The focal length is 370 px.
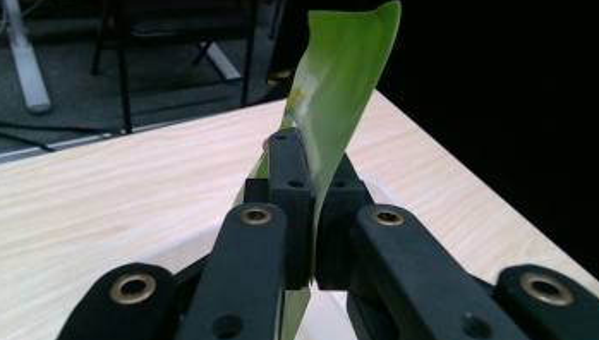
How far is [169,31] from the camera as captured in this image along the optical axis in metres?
1.006

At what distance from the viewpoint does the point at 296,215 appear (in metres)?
0.085

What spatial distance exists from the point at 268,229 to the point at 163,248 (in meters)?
0.189

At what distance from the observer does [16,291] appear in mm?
272

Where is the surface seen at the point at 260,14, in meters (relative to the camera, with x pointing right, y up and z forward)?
(-0.227, 0.889, 2.086)

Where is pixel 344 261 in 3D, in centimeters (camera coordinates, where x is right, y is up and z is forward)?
(1.0, -2.1, 8.8)

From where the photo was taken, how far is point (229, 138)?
1.489 feet

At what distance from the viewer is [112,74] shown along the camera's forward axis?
142.5 cm

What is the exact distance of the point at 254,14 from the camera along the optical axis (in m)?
1.155

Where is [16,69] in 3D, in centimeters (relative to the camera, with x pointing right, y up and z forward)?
(-105.2, 37.3, 128.7)

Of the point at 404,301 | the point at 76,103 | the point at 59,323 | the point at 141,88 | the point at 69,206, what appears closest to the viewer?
the point at 404,301

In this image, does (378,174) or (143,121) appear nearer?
(378,174)

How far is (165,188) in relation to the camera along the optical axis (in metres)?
0.377

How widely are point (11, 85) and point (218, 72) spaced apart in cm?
77.0

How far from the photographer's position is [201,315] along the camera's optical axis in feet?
0.169

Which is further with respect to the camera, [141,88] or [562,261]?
[141,88]

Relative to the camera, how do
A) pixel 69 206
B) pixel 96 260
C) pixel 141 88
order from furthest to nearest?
pixel 141 88 → pixel 69 206 → pixel 96 260

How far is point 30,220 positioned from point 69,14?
1.729 meters

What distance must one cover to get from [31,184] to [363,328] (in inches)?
14.62

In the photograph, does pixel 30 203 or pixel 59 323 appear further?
pixel 30 203

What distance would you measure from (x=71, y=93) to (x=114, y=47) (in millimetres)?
356

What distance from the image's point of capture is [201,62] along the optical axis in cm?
161.4

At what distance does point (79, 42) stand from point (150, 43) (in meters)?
0.750
